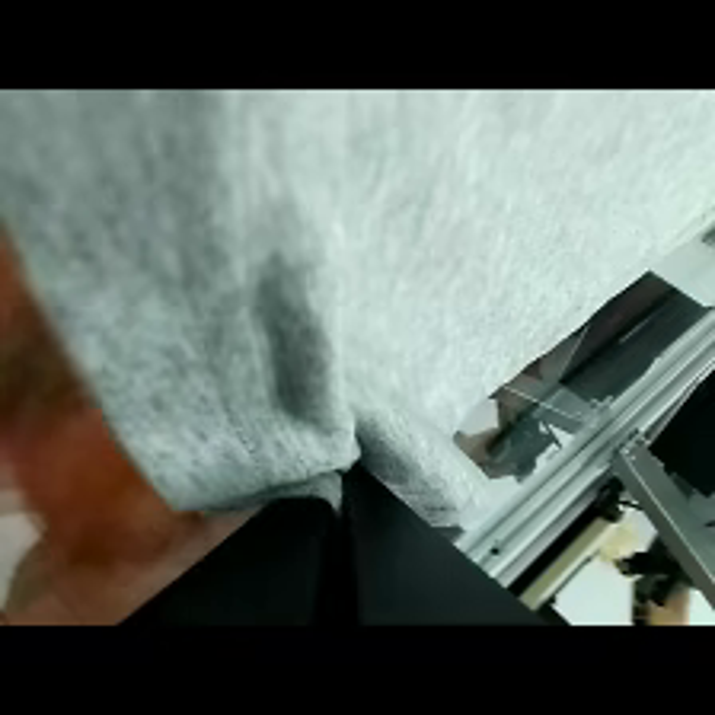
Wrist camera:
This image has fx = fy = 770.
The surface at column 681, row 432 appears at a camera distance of 68.5 cm.
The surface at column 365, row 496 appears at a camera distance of 14.3 cm.
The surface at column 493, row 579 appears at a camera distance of 11.0 cm.
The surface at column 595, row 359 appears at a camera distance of 46.9 cm.
